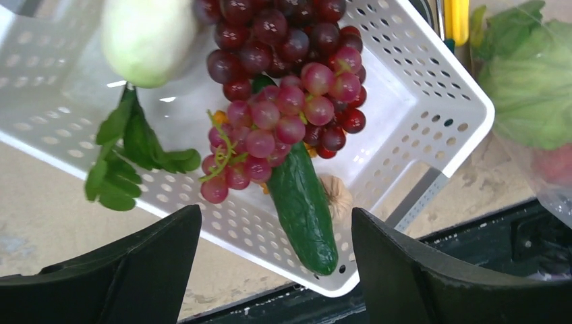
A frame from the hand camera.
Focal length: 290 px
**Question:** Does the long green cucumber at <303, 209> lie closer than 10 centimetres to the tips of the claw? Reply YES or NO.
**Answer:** YES

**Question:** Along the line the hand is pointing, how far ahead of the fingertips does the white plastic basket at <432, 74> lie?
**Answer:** Around 5.2 inches to go.

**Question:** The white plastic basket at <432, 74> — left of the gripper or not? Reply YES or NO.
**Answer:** NO

